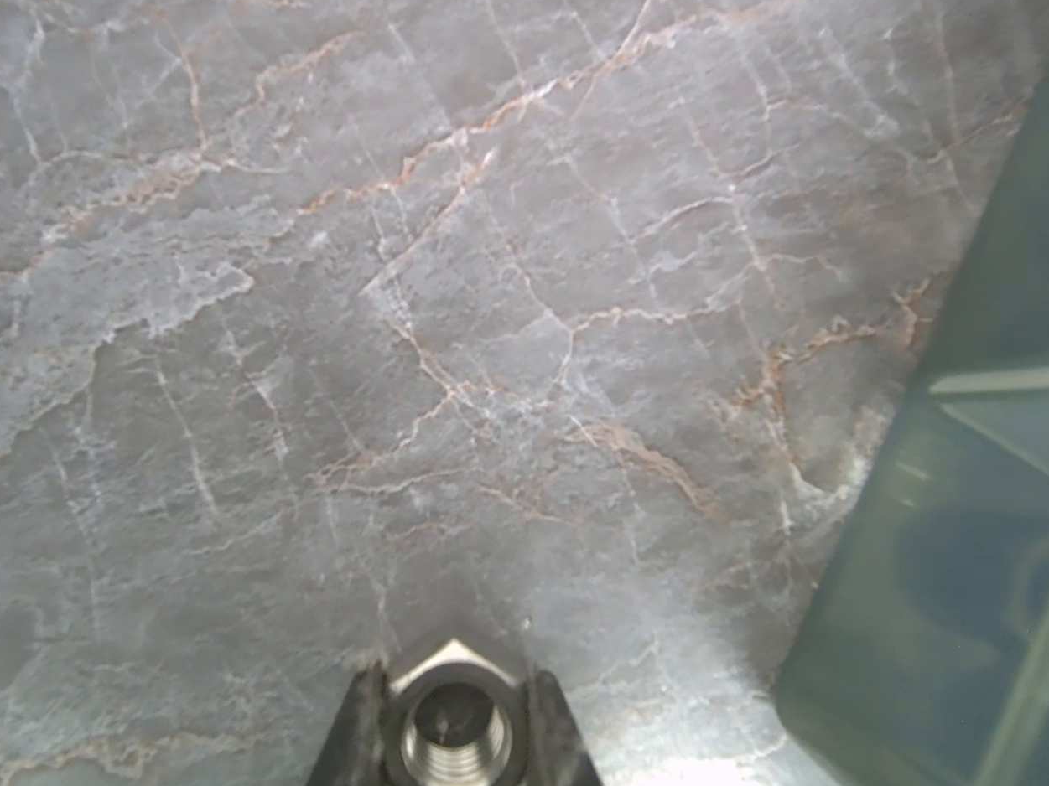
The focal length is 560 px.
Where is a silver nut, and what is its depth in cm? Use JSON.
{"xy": [456, 686], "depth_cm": 10.0}
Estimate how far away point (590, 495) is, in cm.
10.5
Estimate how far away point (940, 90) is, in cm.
11.5
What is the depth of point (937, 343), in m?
0.106
